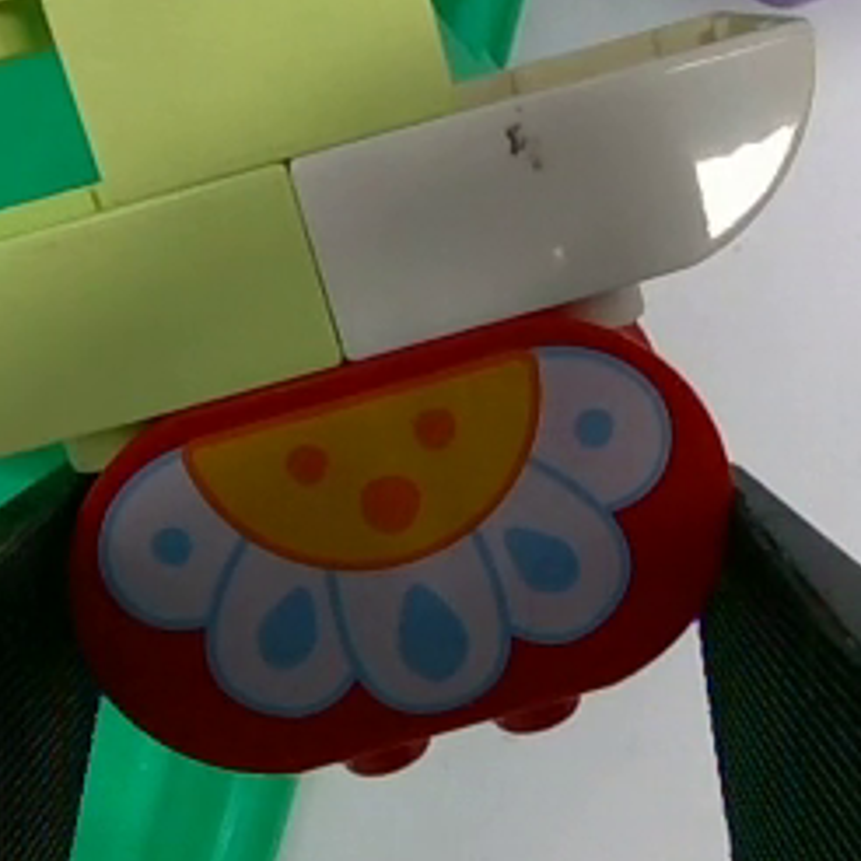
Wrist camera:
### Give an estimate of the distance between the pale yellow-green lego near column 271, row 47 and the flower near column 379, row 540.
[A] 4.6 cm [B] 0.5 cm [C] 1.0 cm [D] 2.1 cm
A

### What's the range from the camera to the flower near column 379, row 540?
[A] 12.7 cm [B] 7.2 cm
A

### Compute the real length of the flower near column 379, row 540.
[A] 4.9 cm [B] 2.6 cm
A

